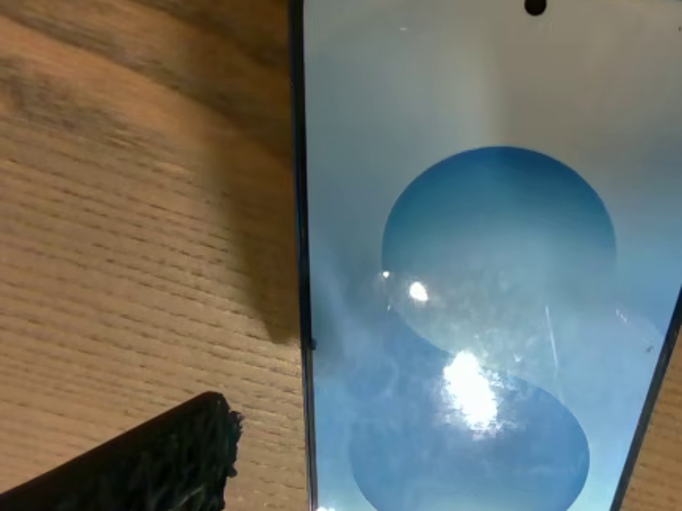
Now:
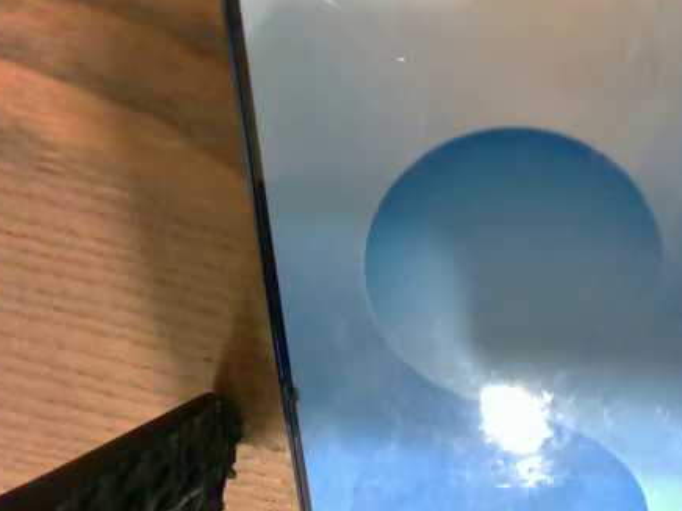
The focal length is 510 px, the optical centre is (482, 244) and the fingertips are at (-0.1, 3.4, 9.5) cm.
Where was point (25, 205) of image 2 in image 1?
[93, 172]
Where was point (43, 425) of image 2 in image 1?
[84, 359]
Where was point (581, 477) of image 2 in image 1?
[539, 424]
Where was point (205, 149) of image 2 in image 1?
[254, 138]
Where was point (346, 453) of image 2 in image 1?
[350, 397]
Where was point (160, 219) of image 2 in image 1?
[209, 192]
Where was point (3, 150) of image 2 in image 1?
[79, 125]
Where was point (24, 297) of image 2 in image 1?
[81, 249]
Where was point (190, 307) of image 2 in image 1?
[226, 266]
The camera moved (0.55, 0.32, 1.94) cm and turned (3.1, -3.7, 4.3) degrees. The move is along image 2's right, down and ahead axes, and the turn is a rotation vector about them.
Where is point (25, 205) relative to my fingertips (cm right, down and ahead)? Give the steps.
Same point in image 1: (93, 172)
Lens distortion: small
Without the rotation = (93, 172) rotated by (-3.1, 3.7, -4.3) degrees = (141, 229)
Shift in x = 141 - 25 = 116 px
Pixels from centre = 141 - 482 = -341 px
Depth = (focal length * move right - pixels from centre * move ahead) / shift = (510 * 0.55 - (-341) * 1.94) / 116 = (280.5 - (-661.54)) / 116 = 942.04 / 116 = 8.1 cm
Right of the camera = (x - centre x) * depth / focal length = (25 - 482) * 8.1 / 510 = -7.3 cm
Down from the camera = (y - centre y) * depth / focal length = (205 - 244) * 8.1 / 510 = -0.6 cm
Offset = (right, down, depth) - fingertips = (-7.3, -0.6, 8.1) - (-0.1, 3.4, 9.5) = (-7.2, -4.0, -1.4) cm
Between the fingers? no
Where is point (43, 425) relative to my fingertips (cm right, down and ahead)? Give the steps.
Same point in image 1: (84, 359)
Lens distortion: small
Without the rotation = (84, 359) rotated by (-3.1, 3.7, -4.3) degrees = (139, 410)
Shift in x = 139 - 43 = 96 px
Pixels from centre = 139 - 482 = -343 px
Depth = (focal length * move right - pixels from centre * move ahead) / shift = (510 * 0.55 - (-343) * 1.94) / 96 = (280.5 - (-665.42)) / 96 = 945.92 / 96 = 9.9 cm
Right of the camera ≈ -8.7 cm
Down from the camera ≈ 3.6 cm
Offset = (right, down, depth) - fingertips = (-8.7, 3.6, 9.9) - (-0.1, 3.4, 9.5) = (-8.6, 0.2, 0.4) cm
Between the fingers? no
